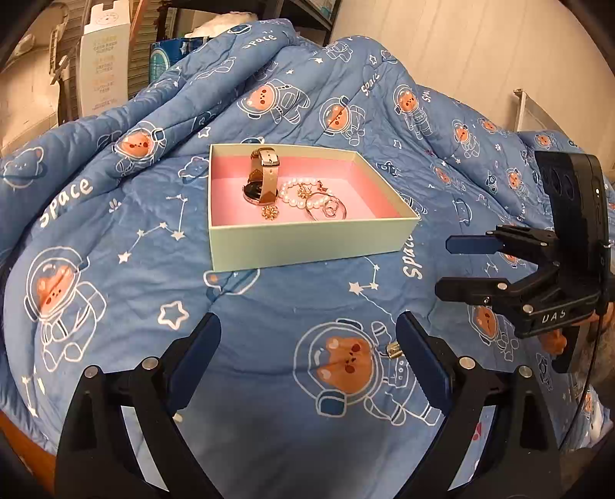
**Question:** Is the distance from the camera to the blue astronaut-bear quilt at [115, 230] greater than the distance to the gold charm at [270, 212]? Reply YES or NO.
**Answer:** NO

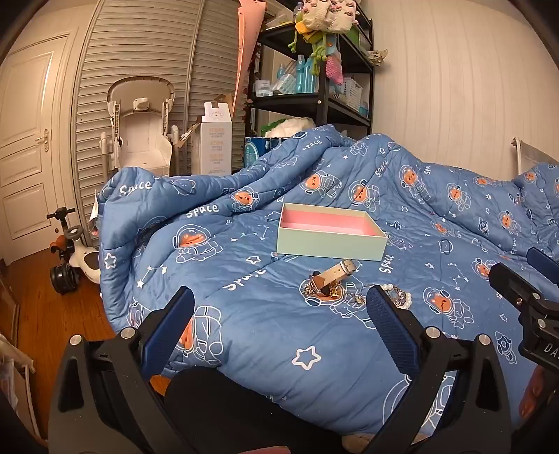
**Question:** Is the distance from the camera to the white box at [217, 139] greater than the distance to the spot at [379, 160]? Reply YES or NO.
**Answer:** YES

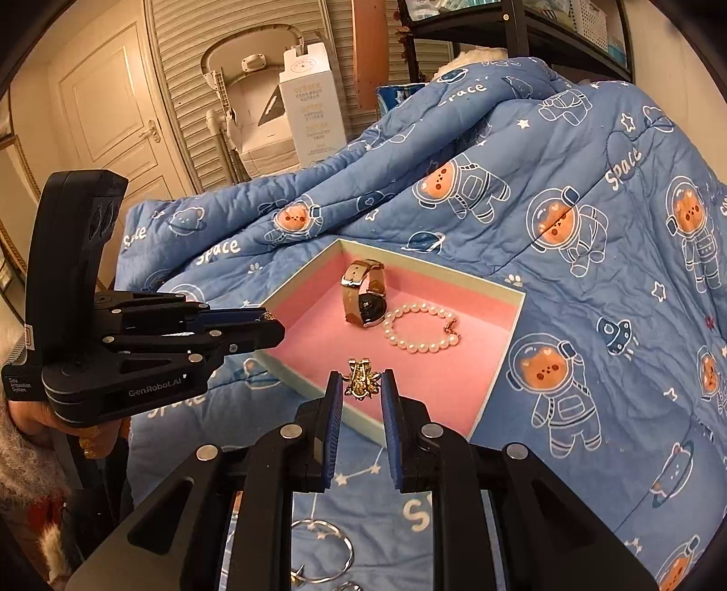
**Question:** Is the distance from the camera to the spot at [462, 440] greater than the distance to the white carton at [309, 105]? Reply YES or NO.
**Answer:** NO

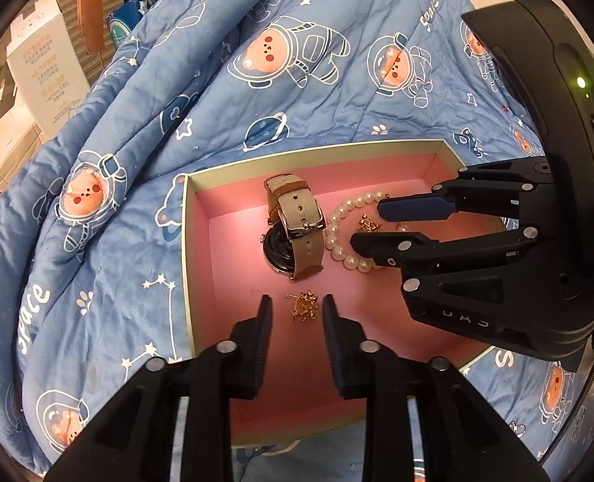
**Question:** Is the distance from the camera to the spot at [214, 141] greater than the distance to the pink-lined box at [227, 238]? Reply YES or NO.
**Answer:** YES

